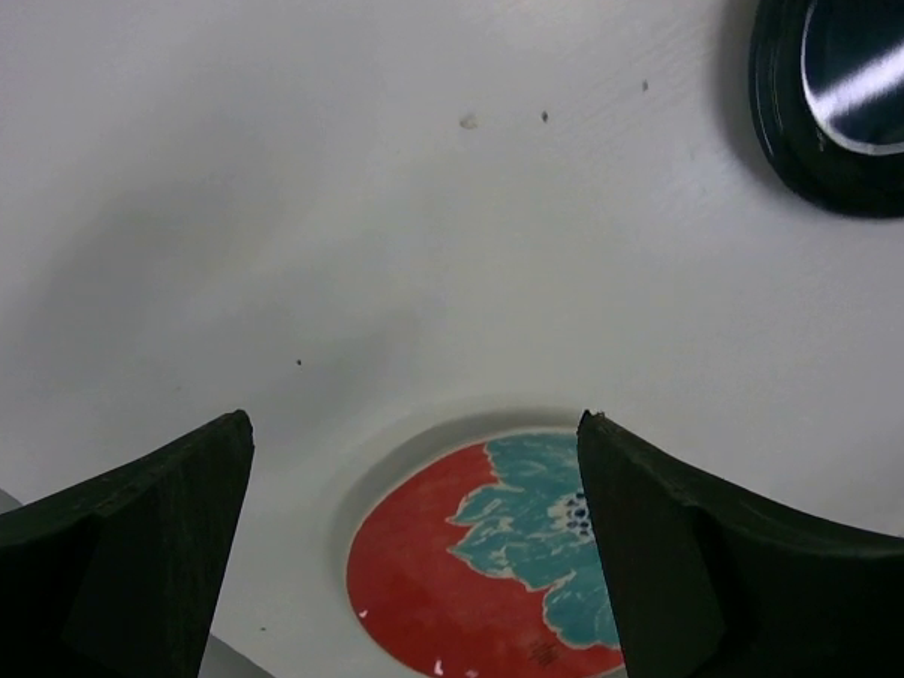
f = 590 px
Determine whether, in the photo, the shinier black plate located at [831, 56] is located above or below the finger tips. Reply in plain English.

In the photo, the shinier black plate located at [831, 56] is above the finger tips.

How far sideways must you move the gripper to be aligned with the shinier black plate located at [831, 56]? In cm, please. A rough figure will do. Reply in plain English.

For the fingers to line up with the shinier black plate, the hand should shift 16 cm to the right.

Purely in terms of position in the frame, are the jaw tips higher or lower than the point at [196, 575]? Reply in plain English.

The jaw tips are higher in the frame.

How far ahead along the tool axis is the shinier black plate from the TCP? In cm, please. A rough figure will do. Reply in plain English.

The gripper's remaining advance to be level with the shinier black plate is 15 cm.

